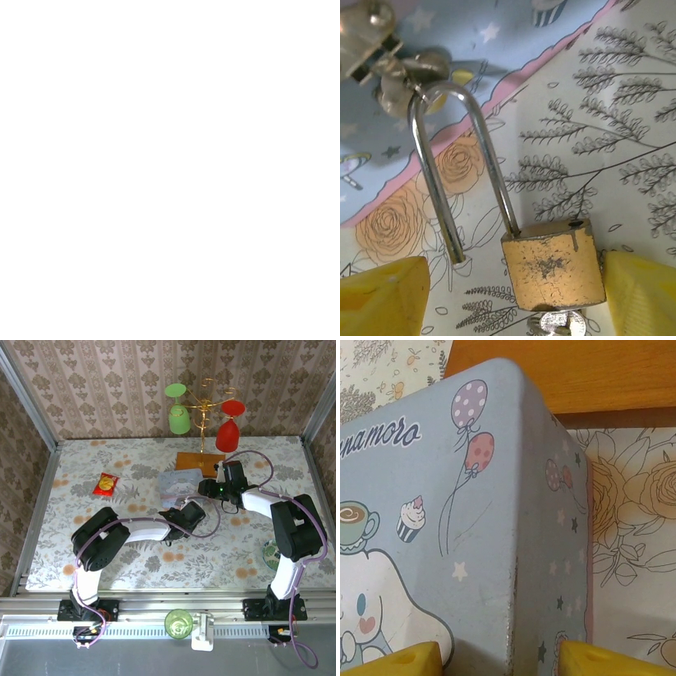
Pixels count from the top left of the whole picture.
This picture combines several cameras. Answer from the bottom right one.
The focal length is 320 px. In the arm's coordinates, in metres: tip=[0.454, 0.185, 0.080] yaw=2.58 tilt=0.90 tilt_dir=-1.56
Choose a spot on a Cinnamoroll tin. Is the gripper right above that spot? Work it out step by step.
Cinnamoroll tin: pixel (396, 527)
Spot straight below the gripper: (500, 657)
Offset right in the image ≈ -0.032 m
Offset up in the image ≈ 0.042 m
Image right, in the arm's axes = (cos(yaw), sin(yaw)) = (cos(2.58), sin(2.58)) = (-0.846, 0.533)
Image up, in the arm's axes = (-sin(yaw), cos(yaw)) = (-0.533, -0.846)
Move = offset right × image right + offset up × image up = -0.032 × (-0.846, 0.533) + 0.042 × (-0.533, -0.846) = (0.005, -0.053) m
New position = tip + move = (0.454, 0.185) + (0.005, -0.053) = (0.459, 0.132) m
Length of the move = √(0.005² + (-0.053)²) = 0.053 m
Lined up (within 0.02 m)? 0.053 ≥ 0.02, so no
